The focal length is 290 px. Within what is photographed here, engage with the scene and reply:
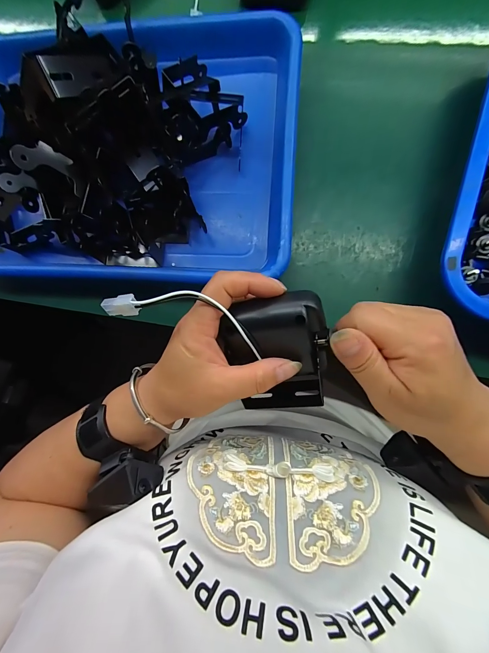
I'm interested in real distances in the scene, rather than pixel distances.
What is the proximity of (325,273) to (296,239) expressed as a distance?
0.042 m

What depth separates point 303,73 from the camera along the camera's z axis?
0.295m

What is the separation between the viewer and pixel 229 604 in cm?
15.0

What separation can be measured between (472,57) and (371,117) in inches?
3.94

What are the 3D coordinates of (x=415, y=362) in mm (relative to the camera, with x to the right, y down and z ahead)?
(94, 21, 172)

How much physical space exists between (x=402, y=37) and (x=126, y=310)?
1.211 feet

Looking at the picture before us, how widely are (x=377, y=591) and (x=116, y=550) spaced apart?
15.1cm

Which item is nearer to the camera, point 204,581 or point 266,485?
point 204,581

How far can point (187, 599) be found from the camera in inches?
5.89

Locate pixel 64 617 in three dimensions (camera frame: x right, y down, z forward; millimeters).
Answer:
(-91, 145, 137)

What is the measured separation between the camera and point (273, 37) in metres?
0.282

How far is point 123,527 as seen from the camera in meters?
0.178

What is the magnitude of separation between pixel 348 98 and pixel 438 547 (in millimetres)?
363

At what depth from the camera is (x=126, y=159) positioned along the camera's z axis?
25.4cm

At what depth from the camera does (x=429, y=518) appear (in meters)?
0.192

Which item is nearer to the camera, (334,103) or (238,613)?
(238,613)

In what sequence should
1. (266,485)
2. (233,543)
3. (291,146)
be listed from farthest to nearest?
1. (291,146)
2. (266,485)
3. (233,543)

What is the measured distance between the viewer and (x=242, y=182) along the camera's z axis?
0.937 feet

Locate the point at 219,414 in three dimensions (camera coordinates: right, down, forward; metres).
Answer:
(-0.031, 0.100, 0.331)

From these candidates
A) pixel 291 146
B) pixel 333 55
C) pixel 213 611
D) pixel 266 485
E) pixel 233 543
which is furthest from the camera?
pixel 333 55

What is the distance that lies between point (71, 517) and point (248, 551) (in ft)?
0.511

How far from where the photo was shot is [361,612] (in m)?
0.164

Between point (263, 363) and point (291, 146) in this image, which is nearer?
point (263, 363)
